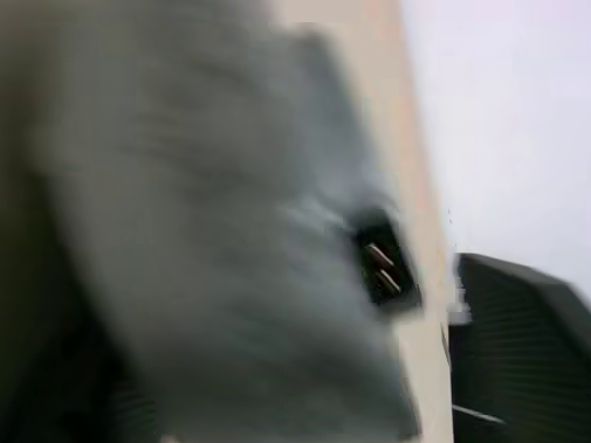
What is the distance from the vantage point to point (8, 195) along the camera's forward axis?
0.077 metres

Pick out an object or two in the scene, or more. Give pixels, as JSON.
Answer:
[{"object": "small dark connector", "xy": [385, 269]}, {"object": "large grey mass", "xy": [229, 240]}]

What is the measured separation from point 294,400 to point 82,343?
33 mm

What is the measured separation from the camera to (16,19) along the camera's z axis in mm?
82

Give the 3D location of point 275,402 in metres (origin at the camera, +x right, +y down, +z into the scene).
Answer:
(-0.003, 0.026, 0.066)

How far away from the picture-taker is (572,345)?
0.223 feet

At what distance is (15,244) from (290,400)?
0.053 metres

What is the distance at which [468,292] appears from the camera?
9.6cm

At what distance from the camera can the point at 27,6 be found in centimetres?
8.4

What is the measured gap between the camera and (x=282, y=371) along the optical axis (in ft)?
0.215

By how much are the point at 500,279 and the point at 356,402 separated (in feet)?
0.121

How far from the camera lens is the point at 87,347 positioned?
0.069m

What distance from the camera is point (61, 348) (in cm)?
7.0

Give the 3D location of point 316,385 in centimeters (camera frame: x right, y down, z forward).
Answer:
(0.3, 2.4, 6.6)
